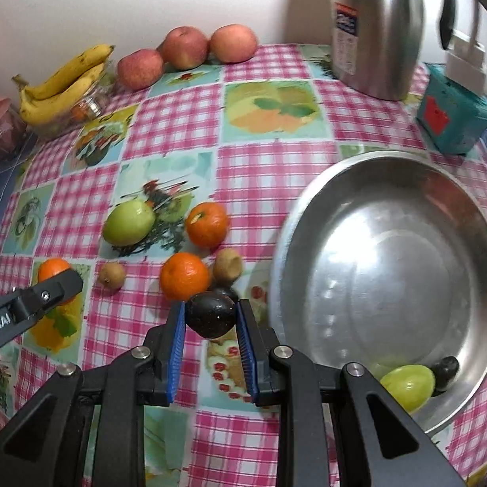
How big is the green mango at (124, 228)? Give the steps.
True size ~ 5.3 cm
Opposite edges: (111, 246), (147, 201)
Apparent size = sqrt((147 - 111)**2 + (246 - 201)**2) = 58 px
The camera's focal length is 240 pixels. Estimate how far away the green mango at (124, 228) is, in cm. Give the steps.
Depth = focal length * true size / apparent size = 240 * 5.3 / 58 = 21.9 cm
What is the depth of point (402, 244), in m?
0.160
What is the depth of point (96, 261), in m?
0.239
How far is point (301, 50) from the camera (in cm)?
27.9
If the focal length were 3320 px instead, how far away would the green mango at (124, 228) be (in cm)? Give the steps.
Depth = focal length * true size / apparent size = 3320 * 5.3 / 58 = 303.4 cm
